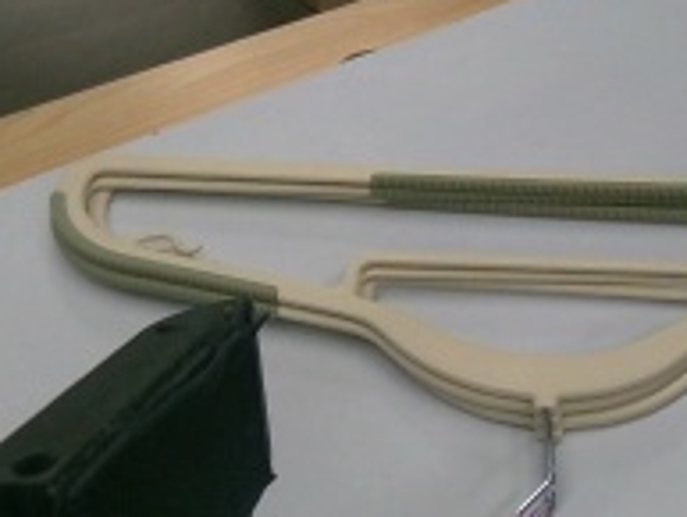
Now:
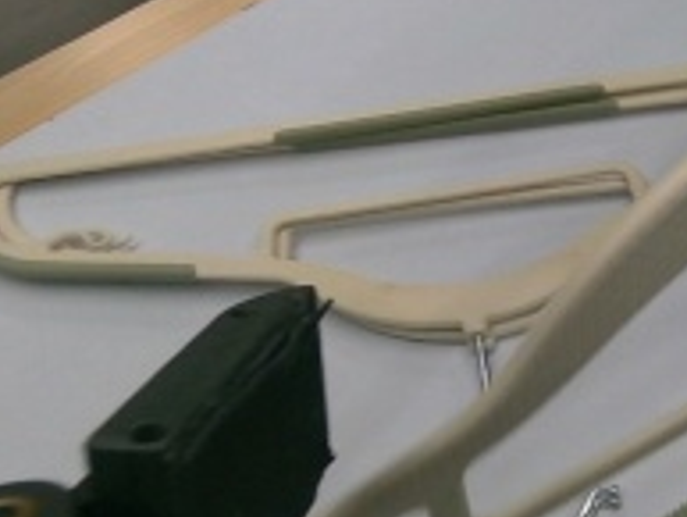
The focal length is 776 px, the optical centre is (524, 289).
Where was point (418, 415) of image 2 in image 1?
[479, 493]
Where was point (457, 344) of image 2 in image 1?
[526, 428]
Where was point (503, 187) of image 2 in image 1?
[589, 276]
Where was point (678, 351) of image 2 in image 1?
out of view
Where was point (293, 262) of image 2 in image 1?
[374, 304]
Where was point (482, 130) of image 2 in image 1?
[572, 215]
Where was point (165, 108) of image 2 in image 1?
[267, 140]
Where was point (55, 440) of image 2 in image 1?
hidden
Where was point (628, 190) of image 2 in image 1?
out of view
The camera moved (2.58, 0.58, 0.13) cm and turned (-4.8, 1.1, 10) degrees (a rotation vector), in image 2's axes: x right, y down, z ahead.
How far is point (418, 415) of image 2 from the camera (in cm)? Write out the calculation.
In image 1: (479, 493)
Lens distortion: small
Corrected for the turn = (479, 493) rotated by (4.8, -1.1, -10) degrees = (495, 431)
Parallax in x = 495 - 418 = 77 px
Pixels from centre = 495 - 524 = -29 px
Depth = (focal length * move right - pixels from centre * move ahead) / parallax = (776 * 2.58 - (-29) * 0.13) / 77 = (2002.08 - (-3.77)) / 77 = 2005.85 / 77 = 26.0 cm
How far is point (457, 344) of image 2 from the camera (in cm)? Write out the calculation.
In image 1: (526, 428)
Lens distortion: small
Corrected for the turn = (526, 428) rotated by (4.8, -1.1, -10) degrees = (529, 361)
Parallax in x = 529 - 457 = 72 px
Pixels from centre = 529 - 524 = 5 px
Depth = (focal length * move right - pixels from centre * move ahead) / parallax = (776 * 2.58 - 5 * 0.13) / 72 = (2002.08 - 0.65) / 72 = 2001.43 / 72 = 27.8 cm
